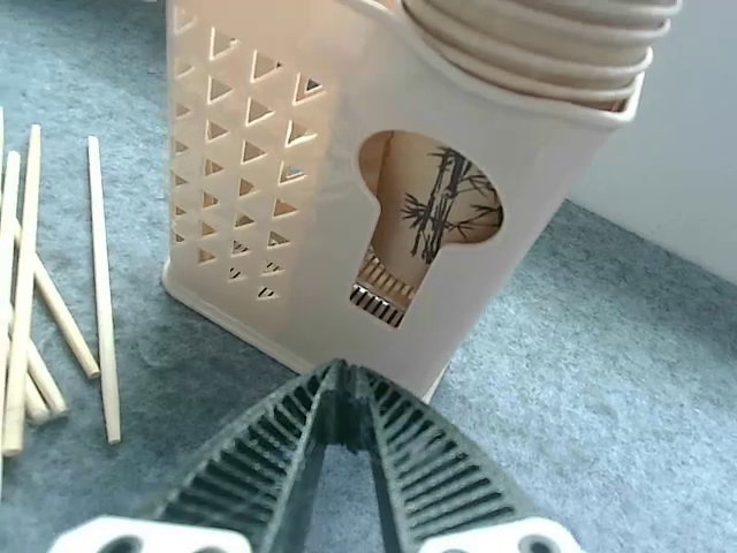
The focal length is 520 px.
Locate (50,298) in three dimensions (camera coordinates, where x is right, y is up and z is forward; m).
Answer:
(-0.139, -0.009, 0.219)

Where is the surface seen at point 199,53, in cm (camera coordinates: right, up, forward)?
(-5.7, 7.1, 16.5)

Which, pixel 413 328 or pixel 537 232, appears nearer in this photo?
pixel 537 232

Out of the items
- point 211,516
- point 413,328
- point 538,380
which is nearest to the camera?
point 211,516

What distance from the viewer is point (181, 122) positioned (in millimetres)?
185

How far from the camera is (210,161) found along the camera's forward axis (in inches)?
7.53

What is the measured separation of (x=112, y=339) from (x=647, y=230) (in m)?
0.407

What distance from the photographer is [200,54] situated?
16.5cm

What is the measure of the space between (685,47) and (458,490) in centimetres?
38.6

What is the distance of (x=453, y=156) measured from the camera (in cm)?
15.0

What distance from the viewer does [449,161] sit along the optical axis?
0.151m

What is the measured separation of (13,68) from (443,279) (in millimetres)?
330

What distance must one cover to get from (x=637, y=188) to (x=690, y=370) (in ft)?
0.533

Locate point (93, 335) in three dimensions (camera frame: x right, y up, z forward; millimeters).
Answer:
(-121, -24, 219)

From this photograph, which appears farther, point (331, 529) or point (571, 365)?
point (571, 365)

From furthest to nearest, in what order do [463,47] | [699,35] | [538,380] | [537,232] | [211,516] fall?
[699,35], [538,380], [537,232], [463,47], [211,516]

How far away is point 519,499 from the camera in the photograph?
0.084 meters

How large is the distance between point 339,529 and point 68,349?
0.129 m

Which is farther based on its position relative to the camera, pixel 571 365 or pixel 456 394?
pixel 571 365

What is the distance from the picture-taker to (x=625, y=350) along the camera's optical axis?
0.321 meters

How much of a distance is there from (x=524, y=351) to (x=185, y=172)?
199 millimetres

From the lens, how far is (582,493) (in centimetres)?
23.8

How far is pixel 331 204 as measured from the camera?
17.6 centimetres
